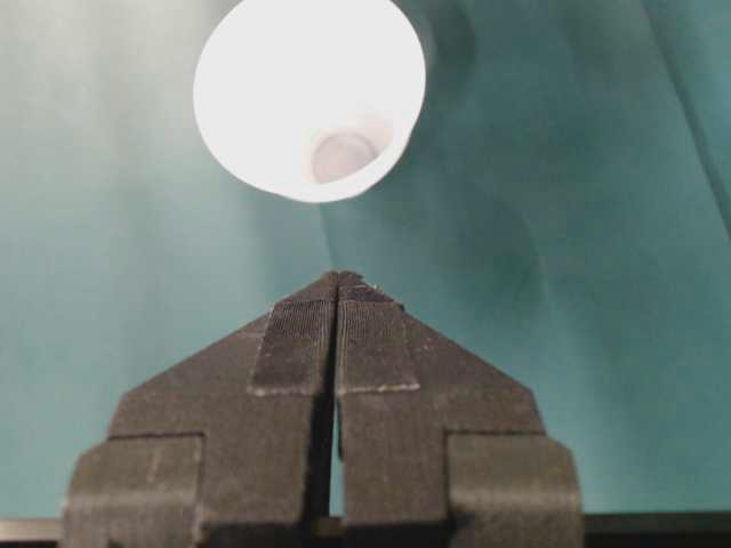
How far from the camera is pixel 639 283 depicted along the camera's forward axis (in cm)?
29.6

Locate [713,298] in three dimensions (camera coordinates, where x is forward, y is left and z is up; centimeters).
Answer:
(29.1, -13.8, -0.5)

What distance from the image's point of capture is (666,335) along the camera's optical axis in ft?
0.953

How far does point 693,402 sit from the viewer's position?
0.284 meters

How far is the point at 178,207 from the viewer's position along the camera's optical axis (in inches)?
13.12

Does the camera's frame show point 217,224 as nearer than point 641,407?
No

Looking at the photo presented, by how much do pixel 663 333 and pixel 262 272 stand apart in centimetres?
16.6

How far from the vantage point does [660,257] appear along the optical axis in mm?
297

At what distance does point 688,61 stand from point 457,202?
113 millimetres

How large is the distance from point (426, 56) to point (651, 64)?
0.313 ft

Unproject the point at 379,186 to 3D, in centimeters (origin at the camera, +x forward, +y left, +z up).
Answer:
(32.0, -0.8, 4.2)

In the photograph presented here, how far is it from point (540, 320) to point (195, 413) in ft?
0.744

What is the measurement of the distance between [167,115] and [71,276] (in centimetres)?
8.6

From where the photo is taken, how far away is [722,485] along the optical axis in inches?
10.92

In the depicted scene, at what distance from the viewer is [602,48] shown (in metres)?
0.318

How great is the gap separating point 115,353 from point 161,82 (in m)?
0.127

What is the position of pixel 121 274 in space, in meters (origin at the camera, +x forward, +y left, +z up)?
(0.331, 0.107, 0.005)

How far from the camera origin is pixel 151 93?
0.347 metres

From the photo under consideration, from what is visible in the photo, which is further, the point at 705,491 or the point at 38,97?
the point at 38,97

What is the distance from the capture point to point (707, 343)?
288 millimetres

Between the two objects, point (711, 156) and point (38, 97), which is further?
point (38, 97)
